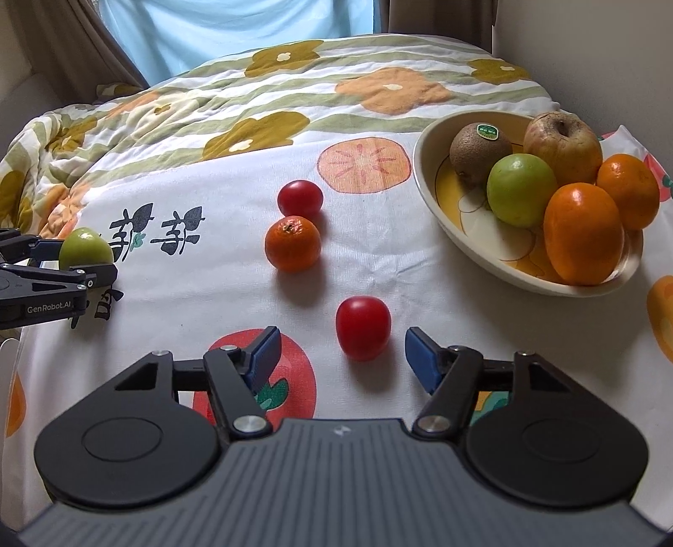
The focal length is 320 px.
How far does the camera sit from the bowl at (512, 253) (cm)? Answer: approximately 19.3 centimetres
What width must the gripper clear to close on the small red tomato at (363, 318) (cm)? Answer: approximately 2.9 centimetres
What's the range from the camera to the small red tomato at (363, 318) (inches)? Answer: approximately 6.3 inches
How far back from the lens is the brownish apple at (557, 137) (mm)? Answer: approximately 180 millimetres
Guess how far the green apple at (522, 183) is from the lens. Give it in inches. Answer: approximately 6.8 inches
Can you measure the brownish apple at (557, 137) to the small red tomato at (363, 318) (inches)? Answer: approximately 7.6 inches
